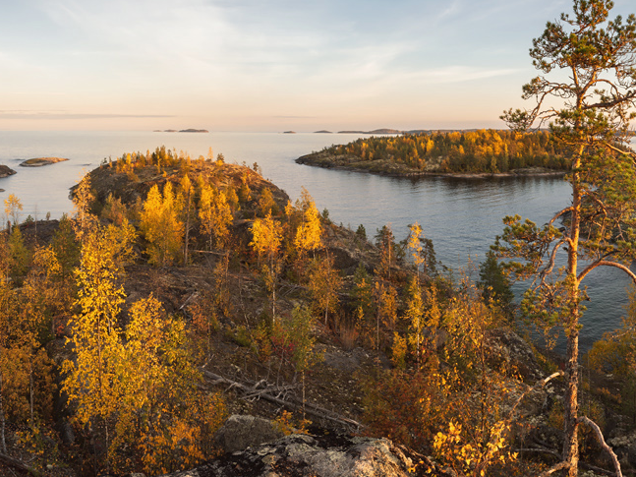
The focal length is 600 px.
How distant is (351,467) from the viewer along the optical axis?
32.5 feet

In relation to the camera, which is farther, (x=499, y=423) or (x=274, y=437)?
(x=274, y=437)

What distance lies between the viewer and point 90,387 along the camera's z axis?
1702cm

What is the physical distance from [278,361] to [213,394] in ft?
49.7

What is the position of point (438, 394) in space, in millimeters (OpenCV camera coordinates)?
(4035, 5235, 19530)

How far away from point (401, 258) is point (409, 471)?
191 feet

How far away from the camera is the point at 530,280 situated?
1308 centimetres

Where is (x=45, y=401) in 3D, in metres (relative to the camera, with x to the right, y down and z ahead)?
(-11.55, 7.04, 25.55)

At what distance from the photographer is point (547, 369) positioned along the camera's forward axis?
4415 centimetres

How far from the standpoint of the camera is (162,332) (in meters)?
18.8

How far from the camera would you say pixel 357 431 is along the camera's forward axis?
84.0 ft

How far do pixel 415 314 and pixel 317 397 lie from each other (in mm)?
6763

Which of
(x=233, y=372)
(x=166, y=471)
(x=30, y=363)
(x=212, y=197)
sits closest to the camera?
(x=166, y=471)

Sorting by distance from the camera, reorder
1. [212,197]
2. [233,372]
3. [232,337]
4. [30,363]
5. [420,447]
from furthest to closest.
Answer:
[212,197] → [232,337] → [233,372] → [30,363] → [420,447]

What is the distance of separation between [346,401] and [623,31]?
23.8 meters

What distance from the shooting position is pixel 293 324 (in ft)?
112

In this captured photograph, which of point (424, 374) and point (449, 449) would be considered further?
point (424, 374)

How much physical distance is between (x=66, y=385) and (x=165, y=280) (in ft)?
96.8

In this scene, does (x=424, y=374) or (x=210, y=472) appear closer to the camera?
(x=210, y=472)

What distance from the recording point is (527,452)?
2852cm

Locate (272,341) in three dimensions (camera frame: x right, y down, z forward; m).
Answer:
(-2.59, 6.18, 35.05)

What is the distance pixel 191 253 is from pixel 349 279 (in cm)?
1863

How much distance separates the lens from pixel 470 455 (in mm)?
9030
